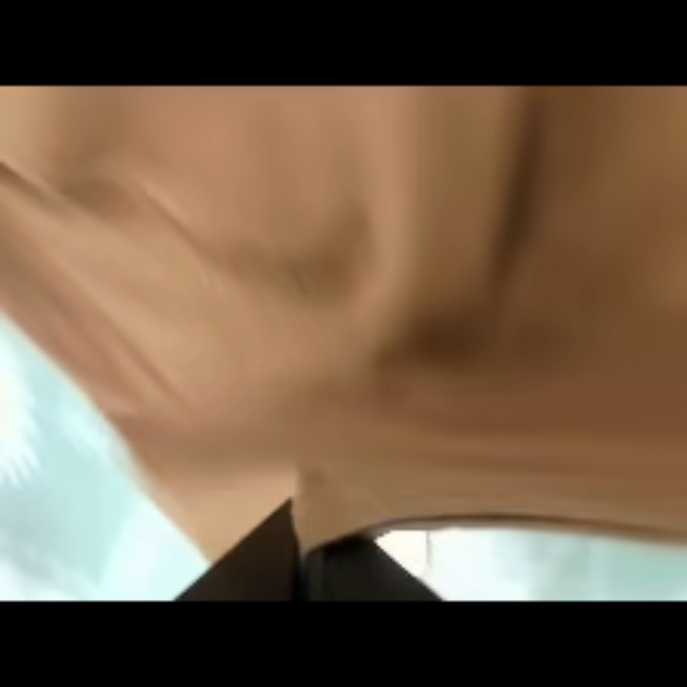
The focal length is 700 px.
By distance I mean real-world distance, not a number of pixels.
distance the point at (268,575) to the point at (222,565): 1cm
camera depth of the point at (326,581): 14cm
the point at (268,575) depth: 14cm
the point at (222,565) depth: 15cm
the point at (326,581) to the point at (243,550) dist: 2cm
